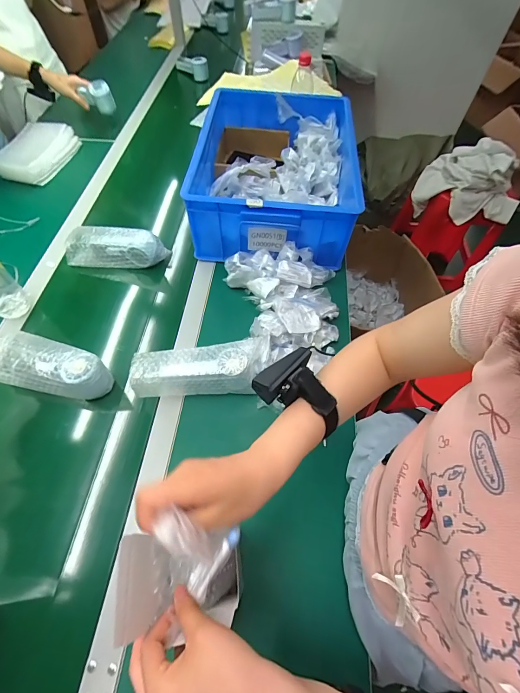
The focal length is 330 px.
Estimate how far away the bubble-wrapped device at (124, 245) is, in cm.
72.2
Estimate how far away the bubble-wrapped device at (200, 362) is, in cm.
56.2
